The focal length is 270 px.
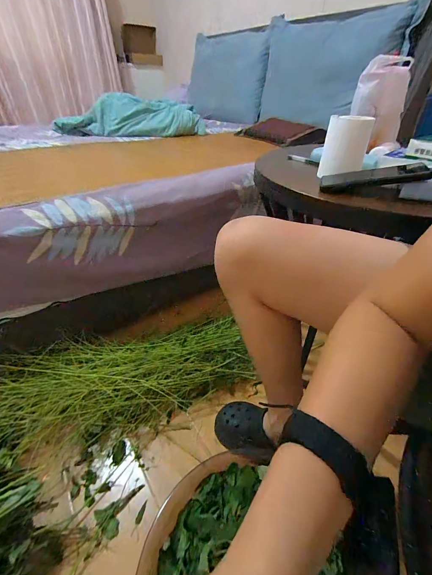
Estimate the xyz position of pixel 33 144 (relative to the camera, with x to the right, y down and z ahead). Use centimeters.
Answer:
(-88.7, -70.3, 132.3)

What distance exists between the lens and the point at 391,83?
0.592 m

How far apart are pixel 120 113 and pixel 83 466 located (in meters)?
1.656

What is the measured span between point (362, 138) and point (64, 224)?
26.47 inches

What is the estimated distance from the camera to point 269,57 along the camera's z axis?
1.724 metres

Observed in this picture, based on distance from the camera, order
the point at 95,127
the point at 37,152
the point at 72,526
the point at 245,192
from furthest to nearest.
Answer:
1. the point at 95,127
2. the point at 37,152
3. the point at 245,192
4. the point at 72,526

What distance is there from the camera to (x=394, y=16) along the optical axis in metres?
1.170

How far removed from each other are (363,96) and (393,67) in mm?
72

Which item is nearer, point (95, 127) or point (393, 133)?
point (393, 133)

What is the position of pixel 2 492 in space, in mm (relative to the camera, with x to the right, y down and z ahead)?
(-388, 372, 519)

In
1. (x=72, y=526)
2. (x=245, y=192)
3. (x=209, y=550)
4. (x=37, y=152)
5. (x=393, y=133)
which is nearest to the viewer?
(x=209, y=550)

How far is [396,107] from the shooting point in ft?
2.042

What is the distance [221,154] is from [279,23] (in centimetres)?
87.4

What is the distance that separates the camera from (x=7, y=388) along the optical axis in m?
0.678

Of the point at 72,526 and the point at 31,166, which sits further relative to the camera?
the point at 31,166

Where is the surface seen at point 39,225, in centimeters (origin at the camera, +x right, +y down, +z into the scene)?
(-41.6, -14.9, 64.7)

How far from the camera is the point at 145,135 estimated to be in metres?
1.570

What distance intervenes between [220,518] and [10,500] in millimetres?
376

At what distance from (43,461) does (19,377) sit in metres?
0.203

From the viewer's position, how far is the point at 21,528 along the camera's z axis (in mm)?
545

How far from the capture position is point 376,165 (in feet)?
1.791

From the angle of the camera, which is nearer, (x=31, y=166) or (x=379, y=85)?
(x=379, y=85)

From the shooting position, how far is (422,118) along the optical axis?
24.85 inches
